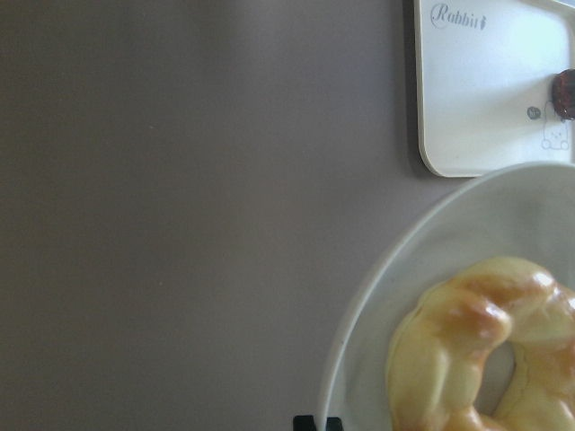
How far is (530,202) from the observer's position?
6.97 inches

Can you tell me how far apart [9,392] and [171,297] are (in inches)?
4.57

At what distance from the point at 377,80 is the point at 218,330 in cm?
27.3

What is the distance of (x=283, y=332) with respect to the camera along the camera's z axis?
0.360 metres

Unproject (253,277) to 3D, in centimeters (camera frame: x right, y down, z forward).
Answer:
(-2.8, 4.9, 34.6)

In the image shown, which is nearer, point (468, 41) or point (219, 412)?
point (219, 412)

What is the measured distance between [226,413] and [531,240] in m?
0.264

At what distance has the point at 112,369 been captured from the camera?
29.7 cm

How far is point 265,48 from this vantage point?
0.348m

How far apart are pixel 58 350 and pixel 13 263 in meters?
0.065

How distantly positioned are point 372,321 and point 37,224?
232 mm

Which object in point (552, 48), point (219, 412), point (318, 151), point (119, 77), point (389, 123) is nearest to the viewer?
point (119, 77)

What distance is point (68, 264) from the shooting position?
283 millimetres

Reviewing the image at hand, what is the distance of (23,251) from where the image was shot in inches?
10.68

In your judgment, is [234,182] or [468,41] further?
[468,41]

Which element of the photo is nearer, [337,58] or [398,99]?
[337,58]

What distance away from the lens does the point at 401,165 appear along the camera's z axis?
419 mm

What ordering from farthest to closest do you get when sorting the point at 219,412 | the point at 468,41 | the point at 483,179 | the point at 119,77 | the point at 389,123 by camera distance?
the point at 468,41 > the point at 389,123 > the point at 219,412 > the point at 119,77 > the point at 483,179

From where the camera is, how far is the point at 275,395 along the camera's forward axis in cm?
35.7

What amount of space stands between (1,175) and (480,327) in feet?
0.933

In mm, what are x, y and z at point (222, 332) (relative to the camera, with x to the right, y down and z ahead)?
(-52, 92, 335)

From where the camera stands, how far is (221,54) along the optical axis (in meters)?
0.330

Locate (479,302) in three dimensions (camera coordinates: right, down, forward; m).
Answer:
(0.072, 0.032, 0.156)
